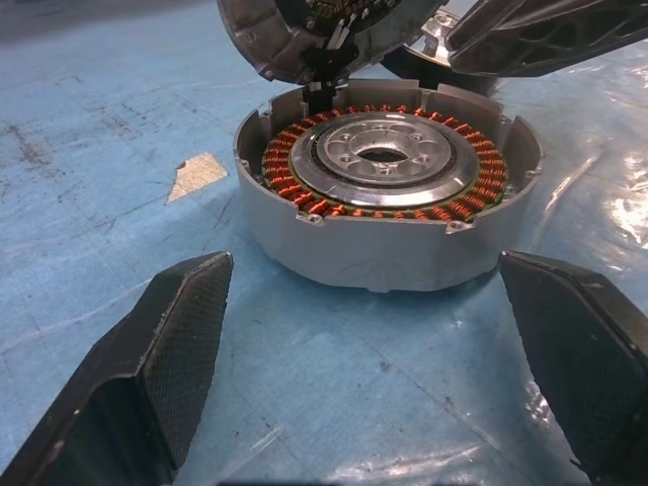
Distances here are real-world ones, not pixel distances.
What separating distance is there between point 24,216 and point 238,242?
0.09m

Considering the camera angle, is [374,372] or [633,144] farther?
[633,144]

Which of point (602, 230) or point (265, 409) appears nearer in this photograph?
point (265, 409)

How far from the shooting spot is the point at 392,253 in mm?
96

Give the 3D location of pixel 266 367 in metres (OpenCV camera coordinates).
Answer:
(-0.015, 0.033, 0.105)

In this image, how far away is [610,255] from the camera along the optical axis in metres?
0.13

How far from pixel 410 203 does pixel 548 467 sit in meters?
0.07

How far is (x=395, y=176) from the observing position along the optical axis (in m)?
0.12

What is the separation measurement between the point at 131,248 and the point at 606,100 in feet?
0.83

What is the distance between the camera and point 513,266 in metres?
0.09

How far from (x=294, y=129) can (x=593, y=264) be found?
0.363 ft

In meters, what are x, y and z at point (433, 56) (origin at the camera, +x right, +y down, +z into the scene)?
(0.057, -0.096, 0.205)

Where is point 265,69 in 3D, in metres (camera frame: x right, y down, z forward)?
(-0.019, -0.057, 0.132)

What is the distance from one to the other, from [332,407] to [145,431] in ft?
0.15

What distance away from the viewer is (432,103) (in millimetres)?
150

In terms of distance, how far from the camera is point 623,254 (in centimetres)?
13.4

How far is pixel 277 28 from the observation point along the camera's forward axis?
12.4cm

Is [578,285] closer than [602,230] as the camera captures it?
Yes

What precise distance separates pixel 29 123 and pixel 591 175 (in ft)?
0.90

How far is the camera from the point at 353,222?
92mm

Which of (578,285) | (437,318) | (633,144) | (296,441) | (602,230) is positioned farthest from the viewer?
(633,144)

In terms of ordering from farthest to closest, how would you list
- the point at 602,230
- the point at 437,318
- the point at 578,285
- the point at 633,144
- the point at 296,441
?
the point at 633,144 > the point at 602,230 > the point at 437,318 > the point at 296,441 > the point at 578,285

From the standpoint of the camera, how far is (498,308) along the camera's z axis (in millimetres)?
118
